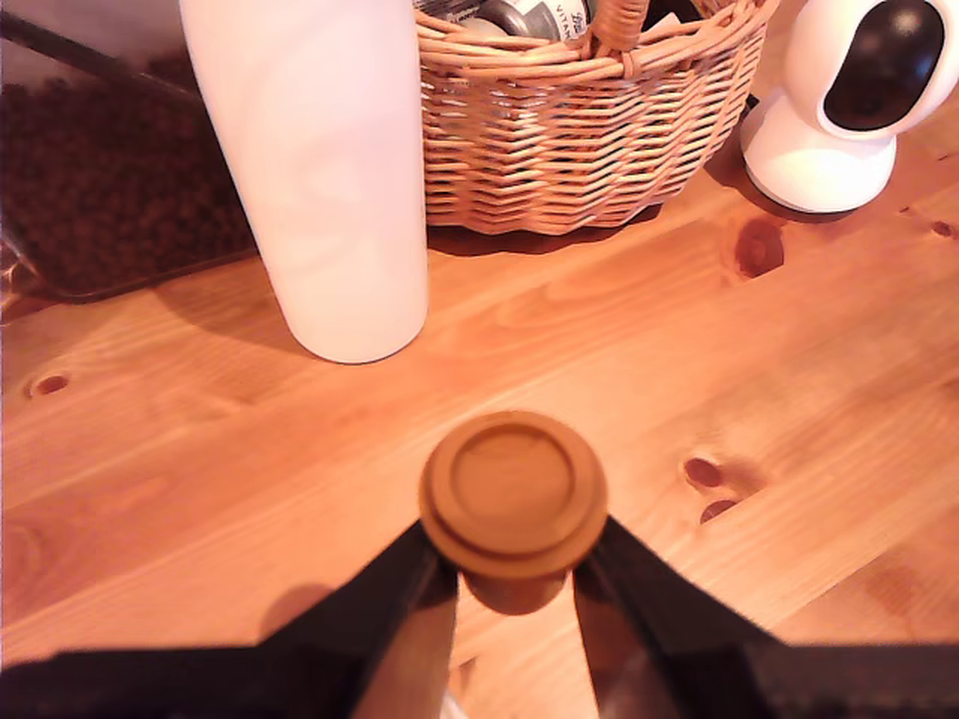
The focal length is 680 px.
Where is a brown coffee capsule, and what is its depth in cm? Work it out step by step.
Pixel: (514, 483)
Edge pixels: (447, 436), (575, 564)
Apparent size = sqrt((575 - 447)^2 + (564 - 436)^2) = 181 px
True size: about 2.5 cm
Distance = focal length * true size / apparent size = 680 * 2.5 / 181 = 9.4 cm
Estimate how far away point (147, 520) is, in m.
0.270
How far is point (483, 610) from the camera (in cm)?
25.9
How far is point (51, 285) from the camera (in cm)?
30.4
